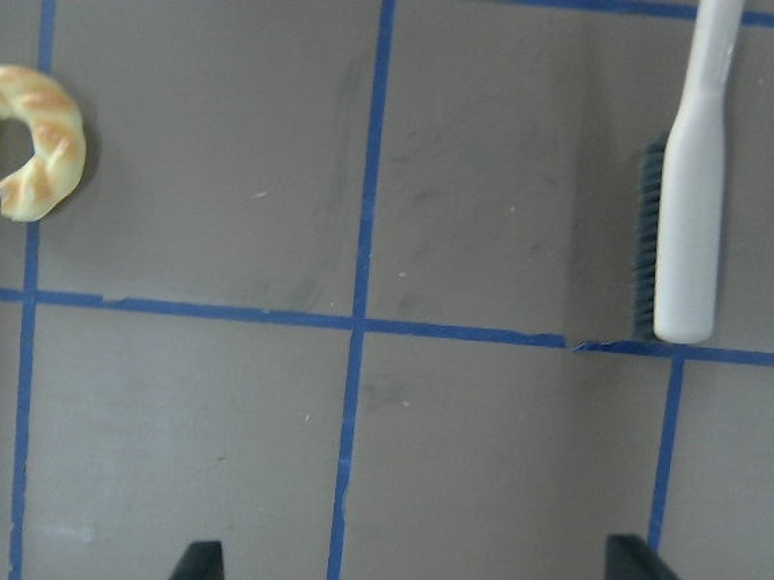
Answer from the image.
Compared with the jaws, the beige brush at column 685, row 230 is further to the right in the image.
With the camera unmoved, the horizontal direction the tan croissant at column 38, row 134 must move in to be centred is right.
Considering only the image's vertical axis, the way the beige brush at column 685, row 230 lies from the tan croissant at column 38, row 134 is down.
